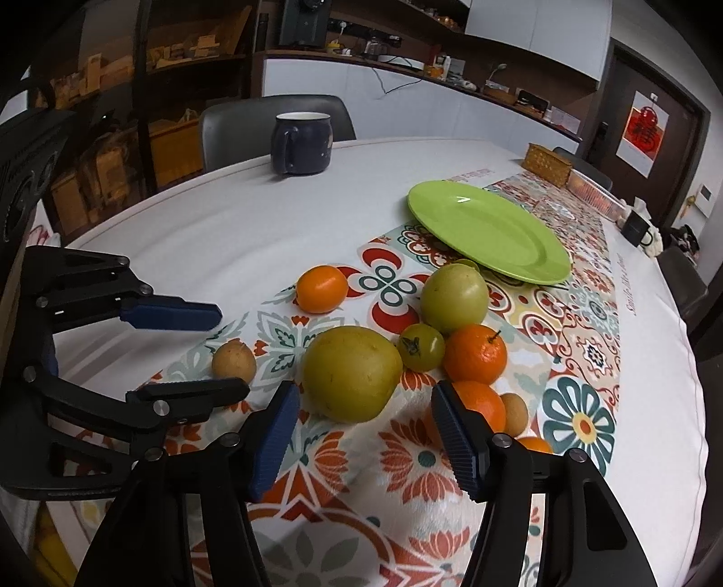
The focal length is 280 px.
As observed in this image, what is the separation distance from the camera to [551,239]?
305 mm

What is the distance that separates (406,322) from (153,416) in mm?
164

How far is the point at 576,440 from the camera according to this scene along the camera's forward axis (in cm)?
14.1

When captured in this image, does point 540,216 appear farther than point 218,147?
Yes

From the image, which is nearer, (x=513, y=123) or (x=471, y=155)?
(x=471, y=155)

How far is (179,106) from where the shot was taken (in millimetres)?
658

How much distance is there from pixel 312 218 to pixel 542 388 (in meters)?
0.261

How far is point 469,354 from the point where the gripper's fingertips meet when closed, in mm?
61

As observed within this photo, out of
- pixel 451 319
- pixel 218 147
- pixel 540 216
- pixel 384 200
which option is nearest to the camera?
pixel 451 319

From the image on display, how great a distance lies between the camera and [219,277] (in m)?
0.198

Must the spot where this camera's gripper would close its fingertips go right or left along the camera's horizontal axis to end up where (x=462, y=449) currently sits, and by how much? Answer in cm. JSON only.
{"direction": "right", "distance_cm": 2.8}

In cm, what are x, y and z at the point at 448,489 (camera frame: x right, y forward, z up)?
(4.3, 12.0, -9.4)

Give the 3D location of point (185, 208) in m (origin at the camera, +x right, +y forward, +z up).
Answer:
(-0.214, 0.266, 0.122)

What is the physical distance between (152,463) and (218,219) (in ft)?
0.861

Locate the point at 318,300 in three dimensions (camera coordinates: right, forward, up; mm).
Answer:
(-29, 173, 7)

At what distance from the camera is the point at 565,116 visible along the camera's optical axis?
1223 mm

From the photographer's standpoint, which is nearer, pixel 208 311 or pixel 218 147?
pixel 208 311

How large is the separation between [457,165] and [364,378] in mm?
561

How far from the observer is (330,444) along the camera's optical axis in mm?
131

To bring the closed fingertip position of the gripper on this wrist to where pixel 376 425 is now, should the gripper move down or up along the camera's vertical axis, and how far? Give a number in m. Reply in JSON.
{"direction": "down", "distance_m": 0.025}

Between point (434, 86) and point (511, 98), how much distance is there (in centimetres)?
67.1

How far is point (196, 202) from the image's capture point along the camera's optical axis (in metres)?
0.277

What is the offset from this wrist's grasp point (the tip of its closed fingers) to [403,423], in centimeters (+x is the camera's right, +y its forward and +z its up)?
(2.0, 1.5, -2.6)

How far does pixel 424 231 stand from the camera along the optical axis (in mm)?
287

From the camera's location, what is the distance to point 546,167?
670mm

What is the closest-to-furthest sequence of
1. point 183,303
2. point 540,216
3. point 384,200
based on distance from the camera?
point 183,303 → point 384,200 → point 540,216

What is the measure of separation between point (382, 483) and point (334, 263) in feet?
0.552
